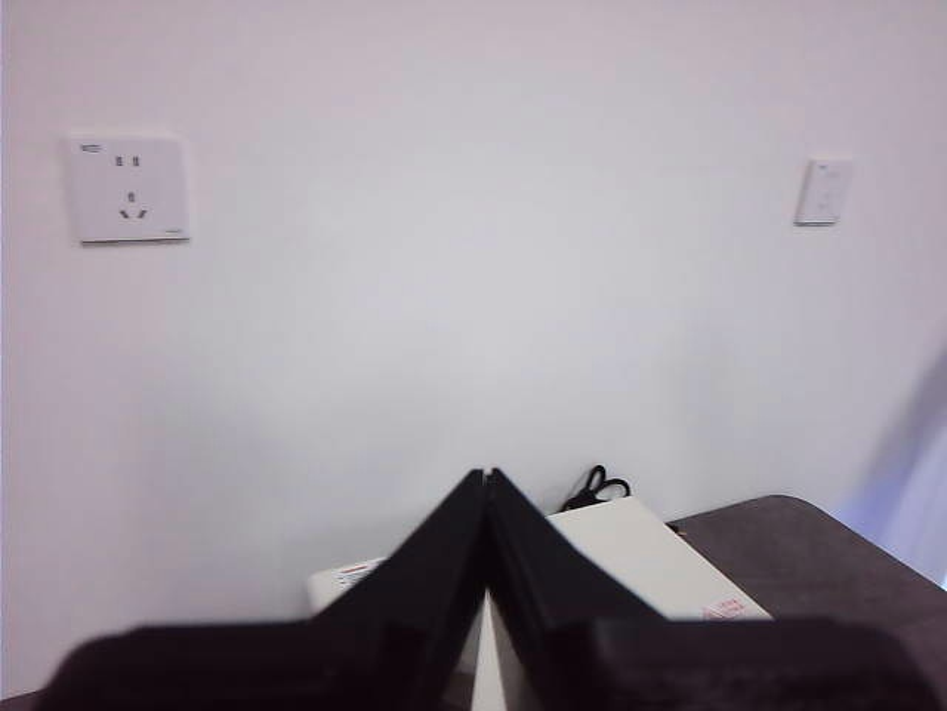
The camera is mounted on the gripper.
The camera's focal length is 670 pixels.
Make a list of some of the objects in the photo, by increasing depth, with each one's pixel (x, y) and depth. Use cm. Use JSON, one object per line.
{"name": "white wall socket", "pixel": [122, 188], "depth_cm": 59.2}
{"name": "white light switch", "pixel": [827, 181], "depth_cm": 95.4}

